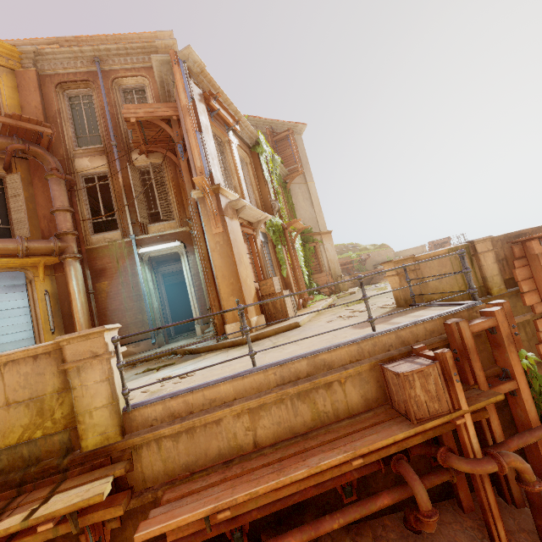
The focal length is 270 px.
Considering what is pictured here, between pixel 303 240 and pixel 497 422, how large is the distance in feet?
49.6

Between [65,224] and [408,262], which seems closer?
[408,262]

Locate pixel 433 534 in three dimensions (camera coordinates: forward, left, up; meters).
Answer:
(3.66, -2.19, -3.56)

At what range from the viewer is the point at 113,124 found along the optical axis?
11.6 metres

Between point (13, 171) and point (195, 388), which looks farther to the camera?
point (13, 171)

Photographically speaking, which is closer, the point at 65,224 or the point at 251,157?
the point at 65,224

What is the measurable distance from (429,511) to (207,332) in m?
8.28

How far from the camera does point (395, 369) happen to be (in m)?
3.77

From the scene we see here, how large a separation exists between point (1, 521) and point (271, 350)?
12.9ft

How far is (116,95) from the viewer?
12.0 m

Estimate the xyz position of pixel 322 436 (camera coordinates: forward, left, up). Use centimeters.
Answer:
(375, -71, -229)

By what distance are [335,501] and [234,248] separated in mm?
6284

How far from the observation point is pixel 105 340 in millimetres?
3648

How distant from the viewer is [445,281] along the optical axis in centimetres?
686

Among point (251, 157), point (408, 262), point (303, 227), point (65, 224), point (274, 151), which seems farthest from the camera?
point (274, 151)

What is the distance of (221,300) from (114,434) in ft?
15.5

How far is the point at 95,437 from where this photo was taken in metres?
3.47

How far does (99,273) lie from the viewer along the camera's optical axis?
1060 cm

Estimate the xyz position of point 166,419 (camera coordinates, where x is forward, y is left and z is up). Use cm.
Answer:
(371, 143, -204)

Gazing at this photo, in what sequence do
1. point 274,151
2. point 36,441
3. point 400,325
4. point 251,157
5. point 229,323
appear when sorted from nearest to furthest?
point 36,441 < point 400,325 < point 229,323 < point 251,157 < point 274,151

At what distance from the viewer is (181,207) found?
11570 millimetres

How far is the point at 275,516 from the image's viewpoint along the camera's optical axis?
3678mm

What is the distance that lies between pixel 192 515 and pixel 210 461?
0.76 m
